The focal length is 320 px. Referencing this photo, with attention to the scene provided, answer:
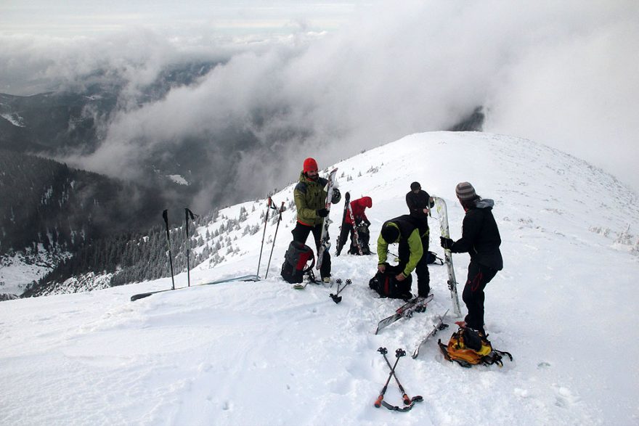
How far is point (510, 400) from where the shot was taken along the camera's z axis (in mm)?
4305

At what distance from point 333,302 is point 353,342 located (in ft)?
4.56

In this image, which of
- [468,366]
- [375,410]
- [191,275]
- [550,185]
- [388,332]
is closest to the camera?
[375,410]

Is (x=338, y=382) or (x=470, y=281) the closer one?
(x=338, y=382)

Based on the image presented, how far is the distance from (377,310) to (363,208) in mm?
5085

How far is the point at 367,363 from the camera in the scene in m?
5.11

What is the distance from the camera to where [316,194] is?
7.43m

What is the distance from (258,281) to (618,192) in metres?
45.2

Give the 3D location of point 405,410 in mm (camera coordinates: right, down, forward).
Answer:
(1092, 2507, 4062)

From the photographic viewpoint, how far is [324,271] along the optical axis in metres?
7.82

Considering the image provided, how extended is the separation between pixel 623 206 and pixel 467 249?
3481 cm

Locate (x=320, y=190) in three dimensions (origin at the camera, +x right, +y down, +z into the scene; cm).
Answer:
(3, -53, 747)

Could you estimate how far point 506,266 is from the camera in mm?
9664

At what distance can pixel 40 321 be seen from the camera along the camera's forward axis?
20.4ft

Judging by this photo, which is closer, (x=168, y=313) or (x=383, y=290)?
(x=168, y=313)

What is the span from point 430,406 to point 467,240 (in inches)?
105

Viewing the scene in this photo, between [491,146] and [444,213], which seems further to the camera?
[491,146]

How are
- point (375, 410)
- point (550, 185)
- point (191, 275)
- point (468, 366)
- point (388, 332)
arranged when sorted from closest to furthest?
point (375, 410), point (468, 366), point (388, 332), point (191, 275), point (550, 185)

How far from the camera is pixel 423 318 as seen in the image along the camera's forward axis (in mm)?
6375

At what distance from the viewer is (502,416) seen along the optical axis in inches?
159

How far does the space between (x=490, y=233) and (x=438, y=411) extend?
2948mm

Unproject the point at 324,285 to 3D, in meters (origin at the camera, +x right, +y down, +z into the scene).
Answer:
(0.13, 1.72, 7.60)

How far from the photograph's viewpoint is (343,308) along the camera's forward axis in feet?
21.9
